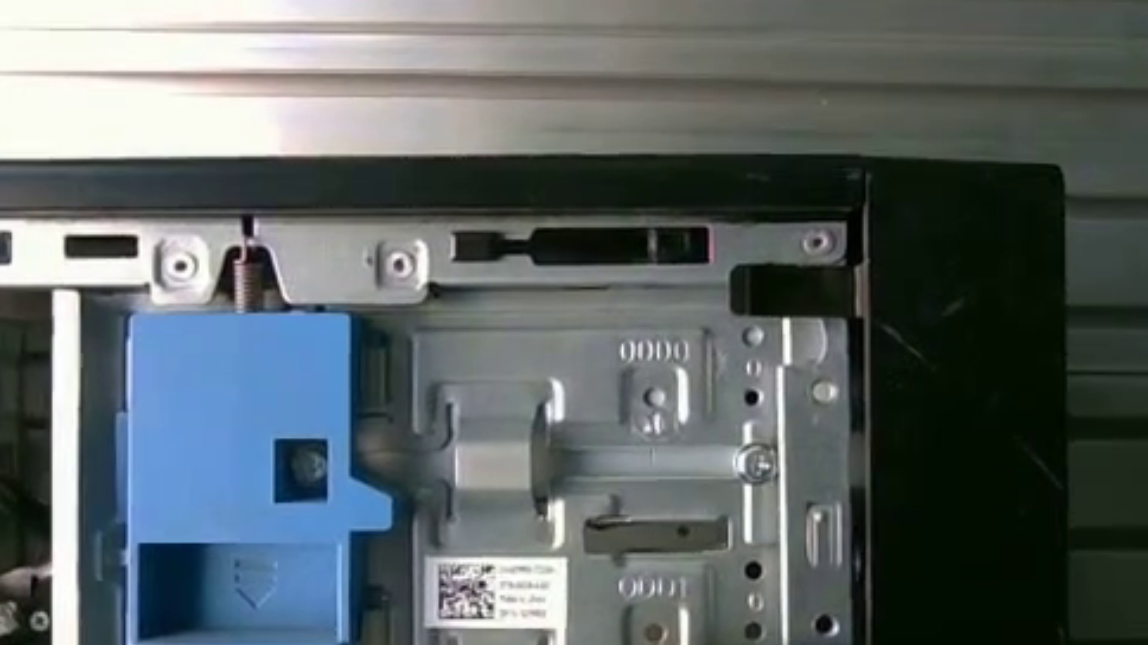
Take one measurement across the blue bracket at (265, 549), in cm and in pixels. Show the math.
Real size ≈ 4.1 cm
Edges: (129, 551), (366, 549)
Size in the image = sqrt((366 - 129)^2 + (551 - 549)^2) = 237 px
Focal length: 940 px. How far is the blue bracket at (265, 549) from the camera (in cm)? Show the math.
Distance = focal length * real size / size in the image = 940 * 4.1 / 237 = 16.3 cm
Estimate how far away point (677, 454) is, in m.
0.173
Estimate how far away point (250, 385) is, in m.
0.162
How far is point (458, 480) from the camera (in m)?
0.166
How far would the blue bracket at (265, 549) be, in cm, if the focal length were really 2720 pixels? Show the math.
Distance = focal length * real size / size in the image = 2720 * 4.1 / 237 = 47.1 cm
